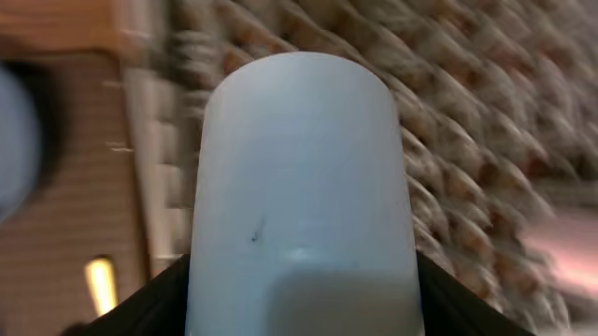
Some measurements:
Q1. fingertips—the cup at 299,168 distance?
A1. 4.0 centimetres

